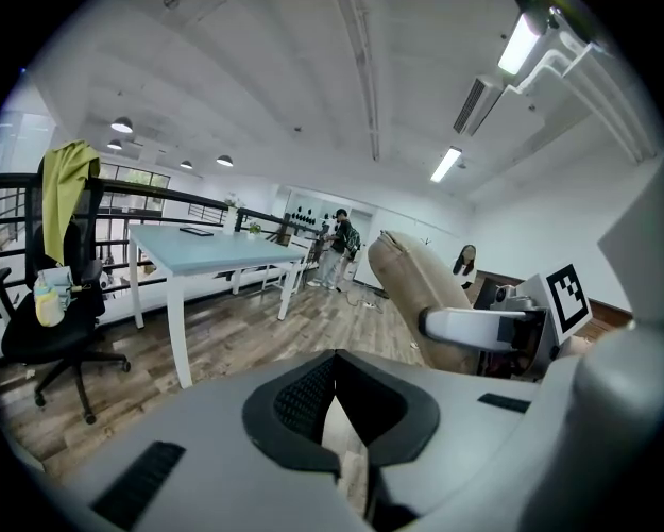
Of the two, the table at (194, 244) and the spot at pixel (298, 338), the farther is the spot at pixel (298, 338).
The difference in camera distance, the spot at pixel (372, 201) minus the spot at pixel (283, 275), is 1.3 m.
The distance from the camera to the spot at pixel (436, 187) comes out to 3.5 m.
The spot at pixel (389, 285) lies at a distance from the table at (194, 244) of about 1.0 m.
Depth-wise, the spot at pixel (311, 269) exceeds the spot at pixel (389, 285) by 3.8 m.
